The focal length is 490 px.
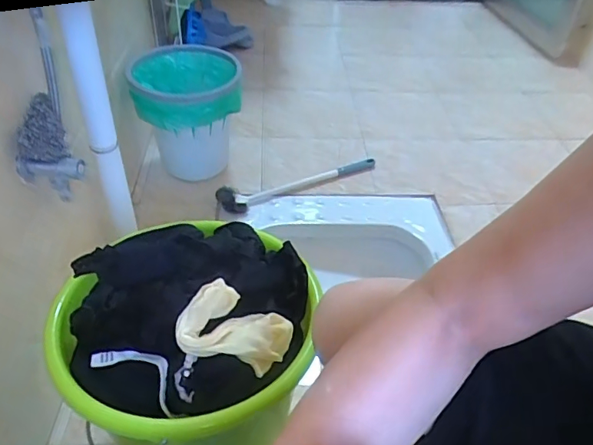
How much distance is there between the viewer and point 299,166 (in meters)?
1.346

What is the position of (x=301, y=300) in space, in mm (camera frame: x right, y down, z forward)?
(6, 101, 632)

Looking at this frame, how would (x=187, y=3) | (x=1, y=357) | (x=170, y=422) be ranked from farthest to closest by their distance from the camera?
(x=187, y=3) > (x=1, y=357) > (x=170, y=422)

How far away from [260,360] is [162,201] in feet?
2.432

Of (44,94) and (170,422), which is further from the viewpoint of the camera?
(44,94)

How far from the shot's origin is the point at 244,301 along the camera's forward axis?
1.938 feet

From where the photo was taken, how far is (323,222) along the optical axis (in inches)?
47.65

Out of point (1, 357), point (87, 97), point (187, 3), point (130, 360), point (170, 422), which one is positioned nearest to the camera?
point (170, 422)

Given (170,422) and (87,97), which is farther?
(87,97)

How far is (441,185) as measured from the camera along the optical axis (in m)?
1.355

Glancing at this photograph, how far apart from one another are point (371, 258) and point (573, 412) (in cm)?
82.6

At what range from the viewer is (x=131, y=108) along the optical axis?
1162mm

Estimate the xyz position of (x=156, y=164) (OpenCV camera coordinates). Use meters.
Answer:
(-0.357, -0.148, 1.242)

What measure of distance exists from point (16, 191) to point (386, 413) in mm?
597

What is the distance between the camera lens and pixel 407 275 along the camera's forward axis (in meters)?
1.196

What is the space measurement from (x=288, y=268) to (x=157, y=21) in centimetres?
112.1

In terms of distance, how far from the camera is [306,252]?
1.205 m

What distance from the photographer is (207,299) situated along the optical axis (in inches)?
20.13

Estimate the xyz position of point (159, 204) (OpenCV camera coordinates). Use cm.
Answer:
(-33.0, -4.4, 117.7)

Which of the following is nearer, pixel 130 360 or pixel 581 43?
pixel 130 360

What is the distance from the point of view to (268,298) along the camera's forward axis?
1.966 feet

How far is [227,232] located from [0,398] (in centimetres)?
35.7

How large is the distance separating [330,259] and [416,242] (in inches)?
8.34
